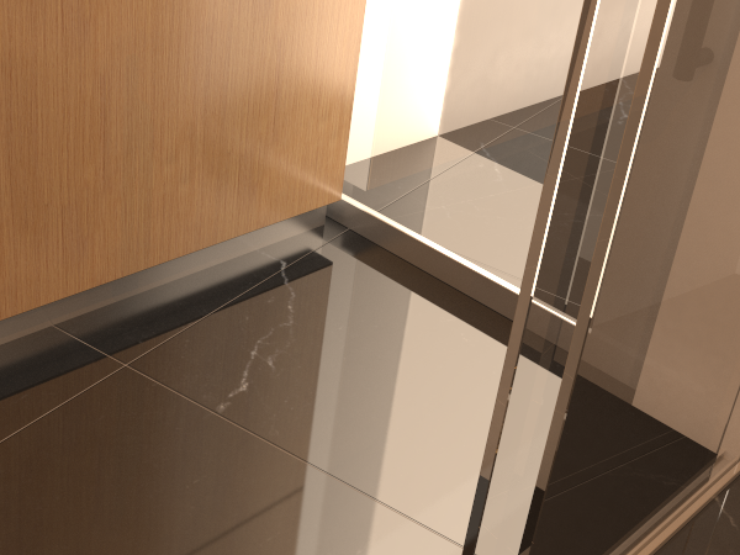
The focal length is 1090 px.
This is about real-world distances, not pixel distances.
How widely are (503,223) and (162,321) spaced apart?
0.87m

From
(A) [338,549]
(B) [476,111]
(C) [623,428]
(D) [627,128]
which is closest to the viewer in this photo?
(D) [627,128]

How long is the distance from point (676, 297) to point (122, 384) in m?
1.24

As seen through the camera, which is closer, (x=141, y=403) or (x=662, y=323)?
(x=662, y=323)

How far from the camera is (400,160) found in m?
2.91

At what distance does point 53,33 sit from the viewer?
211 centimetres

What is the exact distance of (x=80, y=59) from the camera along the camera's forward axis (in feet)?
7.17

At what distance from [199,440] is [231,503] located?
0.63 ft

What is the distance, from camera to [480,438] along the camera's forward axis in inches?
93.3

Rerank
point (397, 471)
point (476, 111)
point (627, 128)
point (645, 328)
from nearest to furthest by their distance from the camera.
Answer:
point (627, 128)
point (645, 328)
point (397, 471)
point (476, 111)

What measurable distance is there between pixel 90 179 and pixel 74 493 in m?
0.68

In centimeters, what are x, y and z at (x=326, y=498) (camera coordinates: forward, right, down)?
(215, -9, 43)

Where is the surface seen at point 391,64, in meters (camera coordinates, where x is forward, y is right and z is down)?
(2.83, 0.06, -0.56)

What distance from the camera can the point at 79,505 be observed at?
2.05 metres

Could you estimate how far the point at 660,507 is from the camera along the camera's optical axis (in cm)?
208

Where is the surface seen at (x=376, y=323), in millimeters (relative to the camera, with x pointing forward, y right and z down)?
(2707, 16, 113)

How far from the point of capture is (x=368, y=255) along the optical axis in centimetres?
299

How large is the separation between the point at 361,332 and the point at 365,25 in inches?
32.2

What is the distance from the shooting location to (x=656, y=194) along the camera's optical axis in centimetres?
144

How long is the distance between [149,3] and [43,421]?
2.91ft

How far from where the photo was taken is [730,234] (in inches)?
67.9

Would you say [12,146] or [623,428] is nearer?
[623,428]
